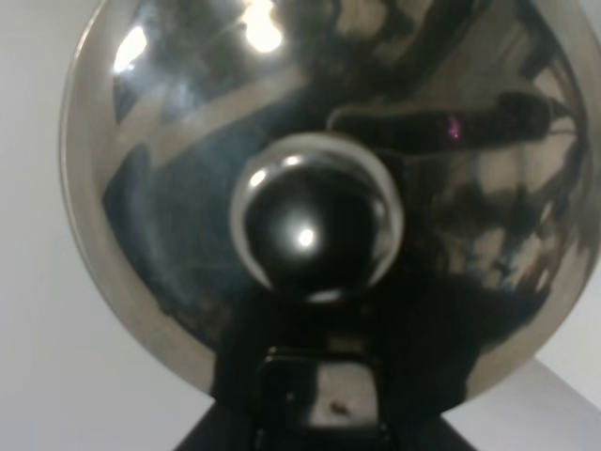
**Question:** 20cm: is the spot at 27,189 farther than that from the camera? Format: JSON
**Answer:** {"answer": true}

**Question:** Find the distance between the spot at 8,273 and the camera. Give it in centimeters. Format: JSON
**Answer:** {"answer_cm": 35}

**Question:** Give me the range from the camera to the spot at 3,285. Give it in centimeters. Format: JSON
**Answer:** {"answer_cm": 35}

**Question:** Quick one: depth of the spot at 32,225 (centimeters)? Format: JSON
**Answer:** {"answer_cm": 36}

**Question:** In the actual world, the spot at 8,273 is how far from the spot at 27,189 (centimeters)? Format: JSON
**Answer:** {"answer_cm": 5}

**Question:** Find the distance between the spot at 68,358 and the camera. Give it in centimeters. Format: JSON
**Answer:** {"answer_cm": 35}

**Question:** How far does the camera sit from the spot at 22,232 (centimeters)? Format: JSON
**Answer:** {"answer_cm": 35}

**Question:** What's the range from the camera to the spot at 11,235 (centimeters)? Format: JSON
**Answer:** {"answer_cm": 35}

